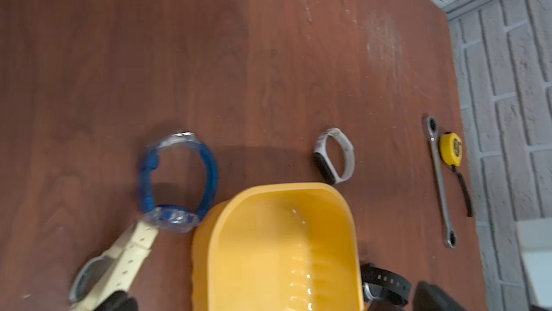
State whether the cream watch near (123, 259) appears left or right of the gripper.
That's left.
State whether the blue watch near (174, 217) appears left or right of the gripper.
That's left.
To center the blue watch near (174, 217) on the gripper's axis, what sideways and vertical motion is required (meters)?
Shift 0.082 metres to the left and 0.076 metres down.
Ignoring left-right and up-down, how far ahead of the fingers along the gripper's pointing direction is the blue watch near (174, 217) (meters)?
Roughly 0.115 metres ahead of the tips.
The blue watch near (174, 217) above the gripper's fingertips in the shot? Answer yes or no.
Yes.
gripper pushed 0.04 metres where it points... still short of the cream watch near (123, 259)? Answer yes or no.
Yes
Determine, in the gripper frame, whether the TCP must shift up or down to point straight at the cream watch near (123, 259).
You'd move down.
